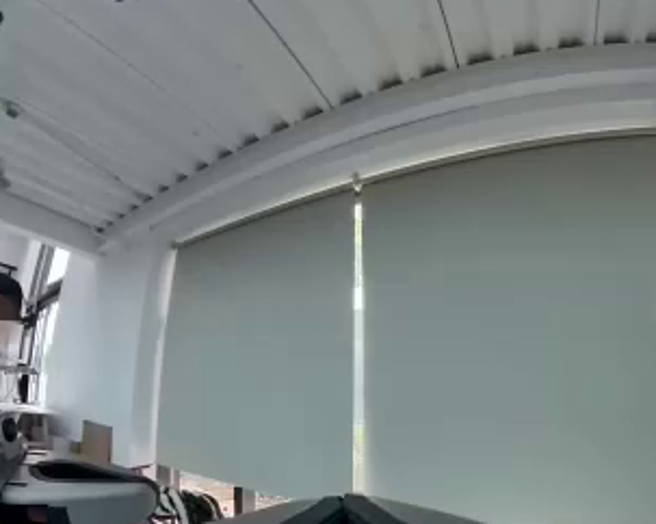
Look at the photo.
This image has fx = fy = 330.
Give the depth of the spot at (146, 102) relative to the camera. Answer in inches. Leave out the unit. 72.0
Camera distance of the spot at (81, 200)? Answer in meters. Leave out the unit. 2.664
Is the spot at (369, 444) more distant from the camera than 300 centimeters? no
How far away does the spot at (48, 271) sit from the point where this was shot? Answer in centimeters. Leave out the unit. 504.4
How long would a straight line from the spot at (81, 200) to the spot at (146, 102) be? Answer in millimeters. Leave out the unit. 1462
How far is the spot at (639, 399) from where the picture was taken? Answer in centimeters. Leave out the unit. 92.6
